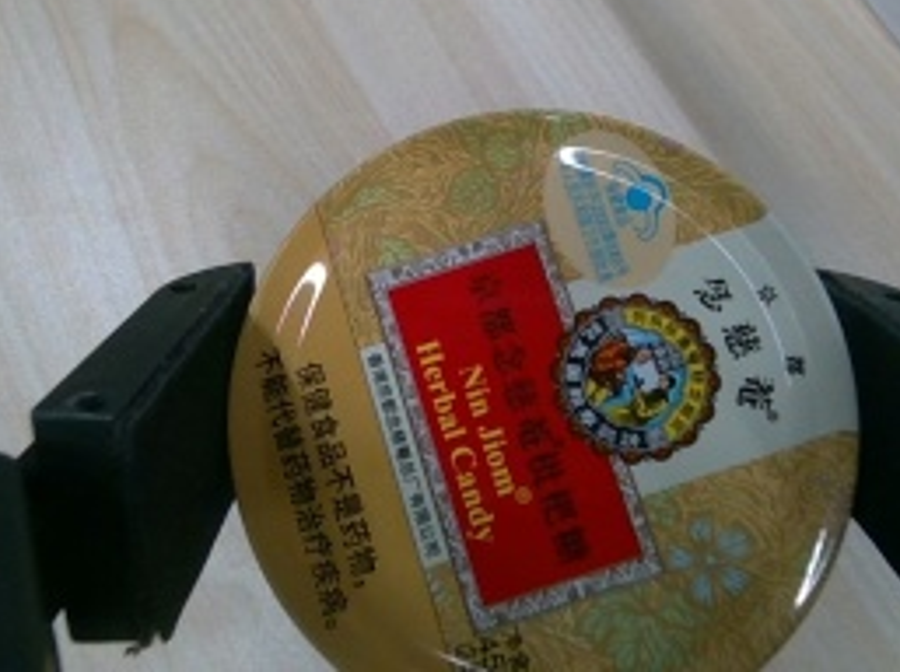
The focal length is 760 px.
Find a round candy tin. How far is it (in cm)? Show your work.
Position in the image: (548, 425)
Opposite edges: (232, 390), (852, 390)
Apparent span = 852 - 232 = 620 px
Physical span ≈ 6.6 cm
Depth = focal length * physical span / apparent span = 760 * 6.6 / 620 = 8.1 cm
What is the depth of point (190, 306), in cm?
8.3
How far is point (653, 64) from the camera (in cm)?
15.9
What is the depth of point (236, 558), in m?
0.14
